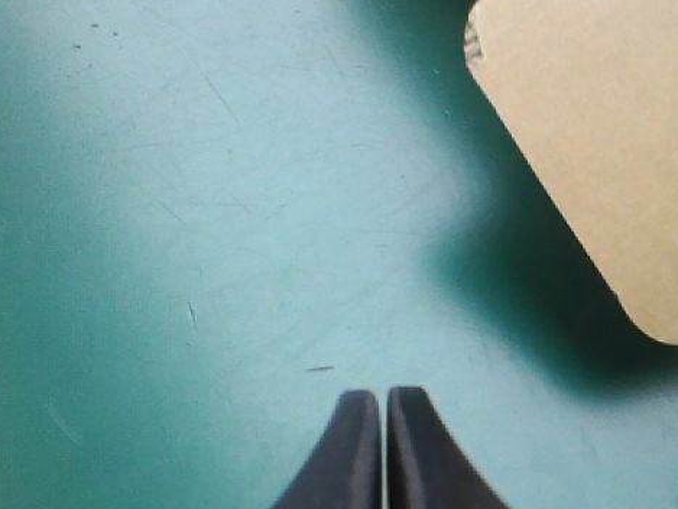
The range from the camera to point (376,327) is two hundred fifty-six millimetres.
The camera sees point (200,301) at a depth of two hundred sixty millimetres.
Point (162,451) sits two hundred thirty-seven millimetres from the camera.
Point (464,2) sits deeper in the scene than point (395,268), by sixty millimetres.
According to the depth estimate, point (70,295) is two hundred sixty-one millimetres from the camera.
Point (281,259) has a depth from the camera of two hundred sixty-eight millimetres.
